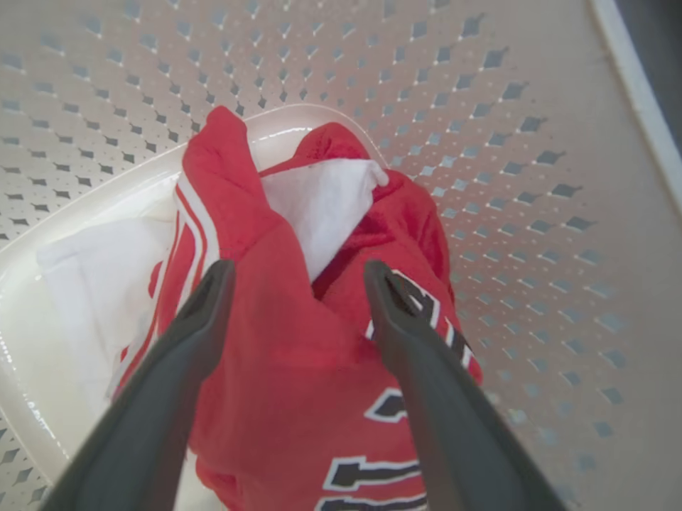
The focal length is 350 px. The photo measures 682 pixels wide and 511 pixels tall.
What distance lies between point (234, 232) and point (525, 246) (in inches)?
4.66

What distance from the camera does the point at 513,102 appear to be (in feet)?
0.384

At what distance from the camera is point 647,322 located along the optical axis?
0.112 meters

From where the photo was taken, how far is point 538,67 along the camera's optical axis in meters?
0.103

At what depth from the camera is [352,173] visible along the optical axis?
135mm

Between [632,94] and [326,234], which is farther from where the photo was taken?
[326,234]

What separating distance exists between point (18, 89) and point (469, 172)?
0.168 m

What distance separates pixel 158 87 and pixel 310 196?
0.243 feet

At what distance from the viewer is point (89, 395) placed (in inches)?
6.91

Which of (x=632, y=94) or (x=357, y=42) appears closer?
(x=632, y=94)

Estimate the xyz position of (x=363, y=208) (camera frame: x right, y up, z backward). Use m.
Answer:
(0.009, 0.020, -0.143)

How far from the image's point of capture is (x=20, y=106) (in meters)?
0.099

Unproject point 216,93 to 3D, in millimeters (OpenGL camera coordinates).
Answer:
(-55, 72, -146)

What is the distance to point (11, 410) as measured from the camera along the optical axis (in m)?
0.163

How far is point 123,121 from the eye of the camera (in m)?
0.135

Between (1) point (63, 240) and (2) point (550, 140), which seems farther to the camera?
(1) point (63, 240)

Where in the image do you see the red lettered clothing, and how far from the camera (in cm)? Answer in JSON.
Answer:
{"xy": [285, 369], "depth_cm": 9.7}

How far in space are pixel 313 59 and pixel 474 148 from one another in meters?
0.080
